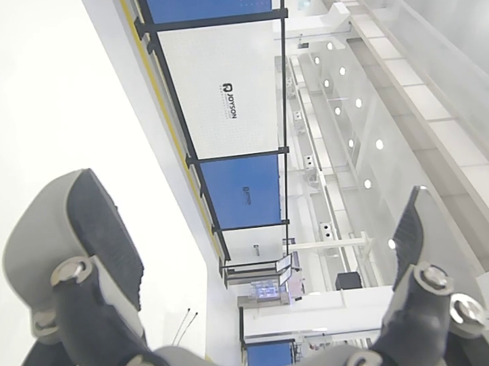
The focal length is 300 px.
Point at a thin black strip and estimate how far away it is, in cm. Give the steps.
Pixel: (273, 14)
Opposite edges: (145, 29), (288, 12)
Span in the image = √((288 − 145)² + (29 − 12)²) = 144 px
Real span ≈ 93.4 cm
Distance = focal length × real span / span in the image = 300 × 93.4 / 144 = 194.6 cm
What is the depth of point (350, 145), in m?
6.63
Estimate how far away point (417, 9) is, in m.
4.64
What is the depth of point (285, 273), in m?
4.13
